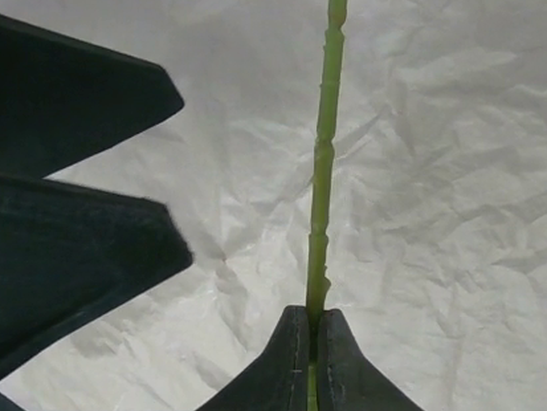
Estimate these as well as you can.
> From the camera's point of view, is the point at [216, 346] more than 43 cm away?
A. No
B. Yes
A.
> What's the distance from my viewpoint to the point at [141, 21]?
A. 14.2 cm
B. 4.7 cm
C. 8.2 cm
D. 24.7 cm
D.
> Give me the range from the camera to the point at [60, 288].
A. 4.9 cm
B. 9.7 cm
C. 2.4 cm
B.
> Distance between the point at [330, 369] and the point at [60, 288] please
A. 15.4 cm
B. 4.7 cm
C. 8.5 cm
B.
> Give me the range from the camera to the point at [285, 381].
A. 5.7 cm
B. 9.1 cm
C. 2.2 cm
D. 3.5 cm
B.
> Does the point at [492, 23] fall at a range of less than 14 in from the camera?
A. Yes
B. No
A.
